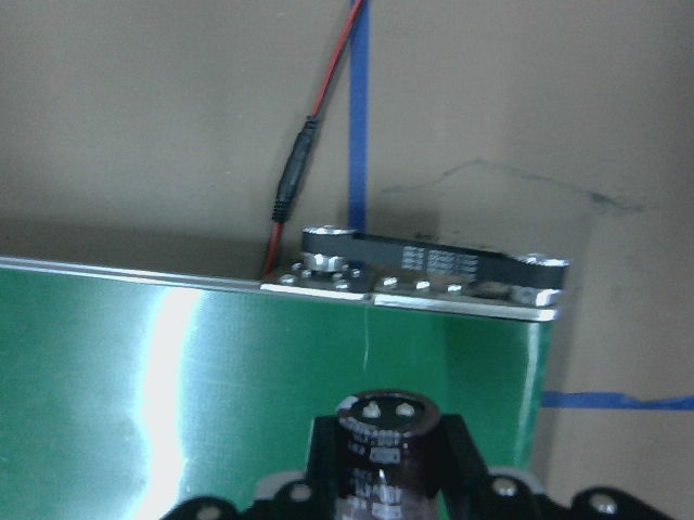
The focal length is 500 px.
Operator: How far away from the viewer does pixel 98,355 sit? Round it.
Robot: Approx. 23 cm
Operator: What's the camera depth reading for pixel 137,317? Round it.
Robot: Approx. 23 cm
Operator: Work out how far pixel 210,155 is from the camera's viewpoint. Round it.
Robot: Approx. 28 cm
Operator: what's the real distance pixel 369,309 to pixel 98,355
Round it.
Robot: Approx. 13 cm
Operator: Order pixel 369,309 and pixel 31,80 by distance to the camera: which is closest?
Robot: Pixel 369,309
Operator: Estimate, in the real 3D scene, the distance from pixel 210,155 to pixel 31,80. Round it.
Robot: Approx. 11 cm
